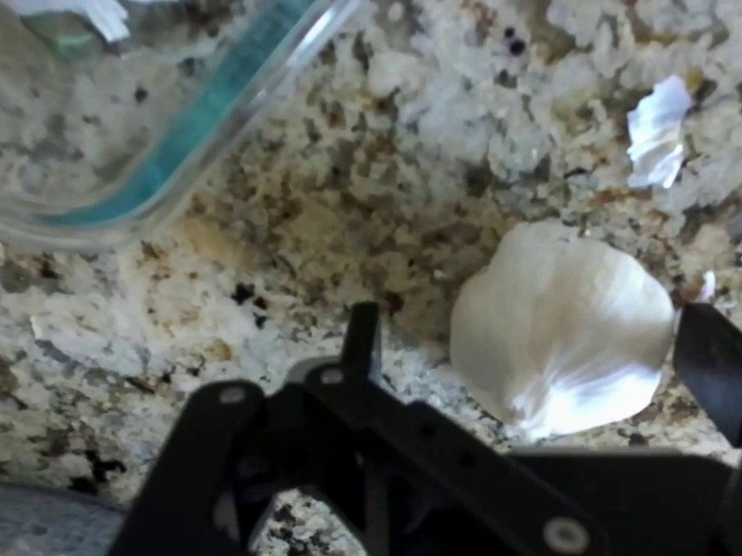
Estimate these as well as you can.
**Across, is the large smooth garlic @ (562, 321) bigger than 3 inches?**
No

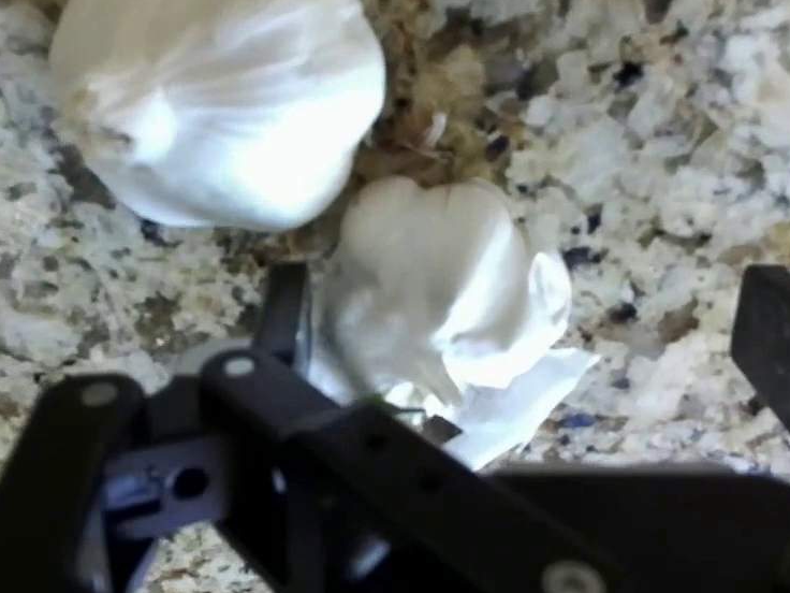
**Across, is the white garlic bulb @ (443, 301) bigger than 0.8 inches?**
Yes

